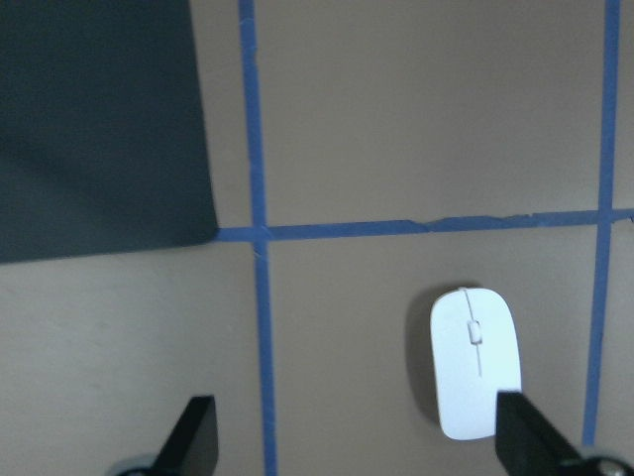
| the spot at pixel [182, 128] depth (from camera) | 29.2 centimeters |
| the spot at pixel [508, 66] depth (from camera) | 29.4 centimeters |
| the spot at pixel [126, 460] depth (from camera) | 33.5 centimeters |
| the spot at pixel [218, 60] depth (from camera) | 28.7 centimeters |
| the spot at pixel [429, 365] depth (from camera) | 32.9 centimeters |
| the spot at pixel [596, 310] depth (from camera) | 32.6 centimeters |
